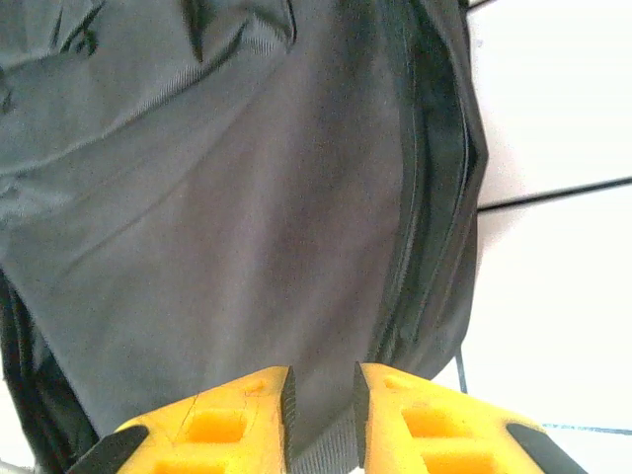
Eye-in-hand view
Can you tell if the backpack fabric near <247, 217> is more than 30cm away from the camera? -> no
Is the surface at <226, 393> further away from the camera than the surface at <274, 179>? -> no
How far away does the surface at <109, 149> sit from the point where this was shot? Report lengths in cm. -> Approximately 23.2cm.
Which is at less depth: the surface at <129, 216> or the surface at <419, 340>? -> The nearer one is the surface at <419, 340>.
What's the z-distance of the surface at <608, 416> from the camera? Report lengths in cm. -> Somewhere near 15.8cm.
